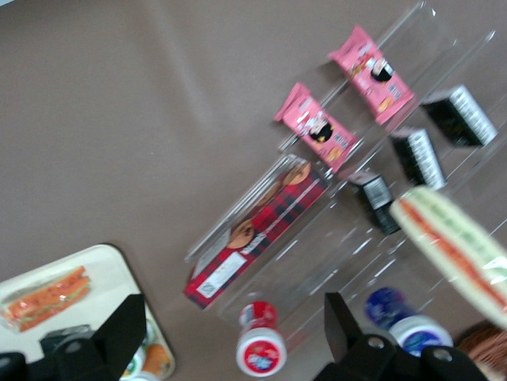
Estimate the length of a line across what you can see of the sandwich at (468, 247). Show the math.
Physical size: about 5.8 cm
Endpoints: (442, 273), (485, 231)
Size in the image = sqrt((485 - 442)^2 + (273 - 231)^2) = 60 px
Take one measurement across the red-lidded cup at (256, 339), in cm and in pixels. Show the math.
Physical size: about 5.2 cm
Endpoints: (239, 339), (283, 339)
Size in the image = 283 - 239 = 44 px
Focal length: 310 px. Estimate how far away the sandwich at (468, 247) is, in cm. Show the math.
Depth = focal length * physical size / size in the image = 310 * 5.8 / 60 = 30.0 cm
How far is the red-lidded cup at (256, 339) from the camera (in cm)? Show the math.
Depth = focal length * physical size / size in the image = 310 * 5.2 / 44 = 36.6 cm
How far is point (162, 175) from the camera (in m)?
0.488
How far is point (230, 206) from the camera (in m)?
0.497
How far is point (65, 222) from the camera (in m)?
0.499
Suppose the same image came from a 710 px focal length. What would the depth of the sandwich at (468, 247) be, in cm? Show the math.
Depth = focal length * physical size / size in the image = 710 * 5.8 / 60 = 68.6 cm
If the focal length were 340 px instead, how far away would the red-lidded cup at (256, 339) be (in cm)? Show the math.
Depth = focal length * physical size / size in the image = 340 * 5.2 / 44 = 40.2 cm
